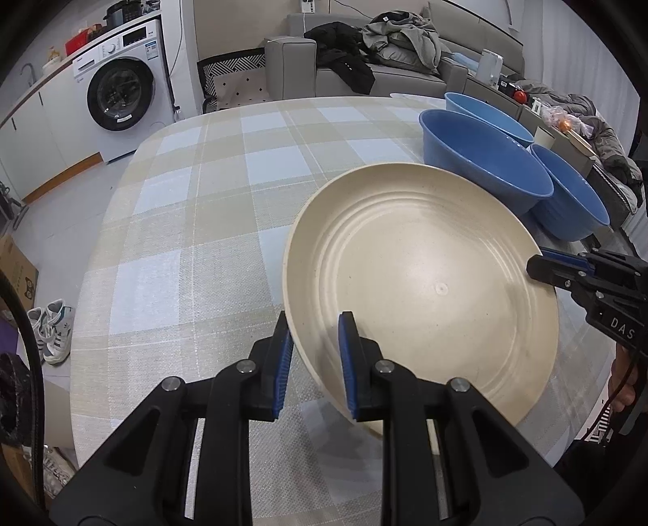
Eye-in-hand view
[request] Need the closer of the table at x=203, y=227 and pixel x=408, y=376 to the camera.
[reply] Pixel x=408, y=376, it seems.
[request] Point to the cream ridged plate.
[reply] x=421, y=283
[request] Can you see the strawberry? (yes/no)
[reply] No.
